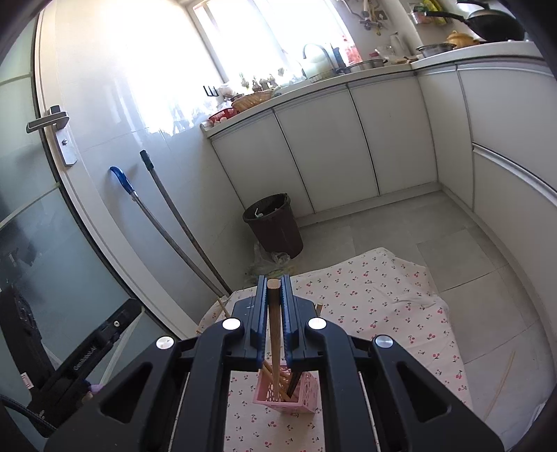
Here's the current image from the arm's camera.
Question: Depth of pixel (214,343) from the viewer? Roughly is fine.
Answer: I'd estimate 6 centimetres.

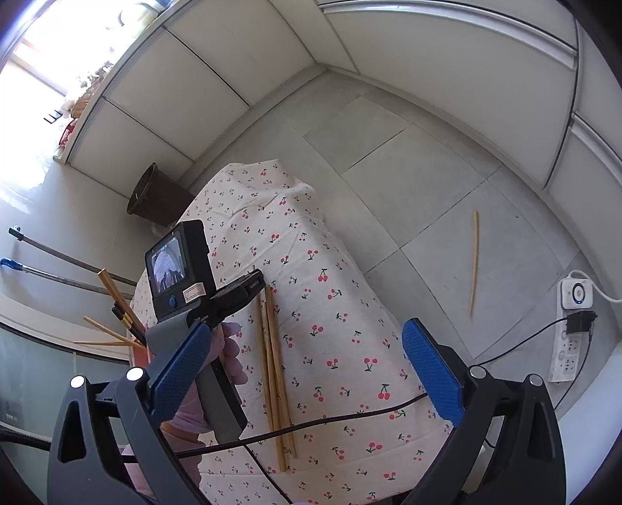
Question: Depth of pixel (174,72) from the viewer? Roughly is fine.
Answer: I'd estimate 69 centimetres.

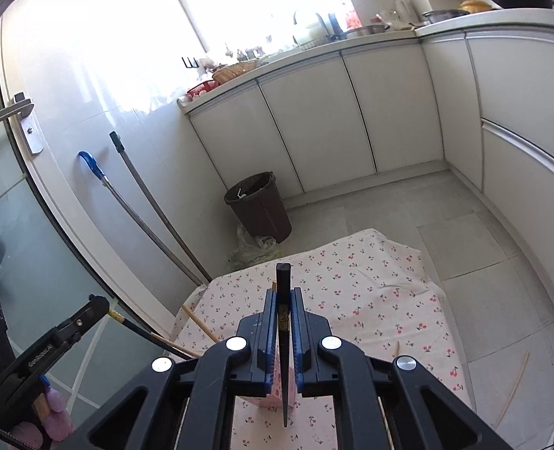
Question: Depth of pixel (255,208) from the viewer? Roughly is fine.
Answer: I'd estimate 105 centimetres.

